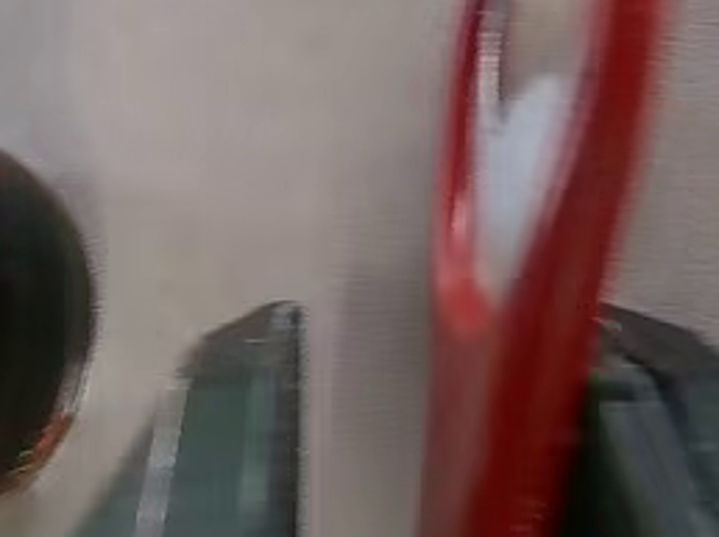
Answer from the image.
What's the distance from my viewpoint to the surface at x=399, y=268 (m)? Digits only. 0.121
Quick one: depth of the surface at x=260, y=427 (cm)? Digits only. 7.4
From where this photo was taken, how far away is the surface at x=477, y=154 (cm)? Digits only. 10.2
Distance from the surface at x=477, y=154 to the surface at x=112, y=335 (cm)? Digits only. 6.8
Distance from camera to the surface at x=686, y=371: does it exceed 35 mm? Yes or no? Yes
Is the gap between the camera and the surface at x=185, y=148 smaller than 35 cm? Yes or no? Yes
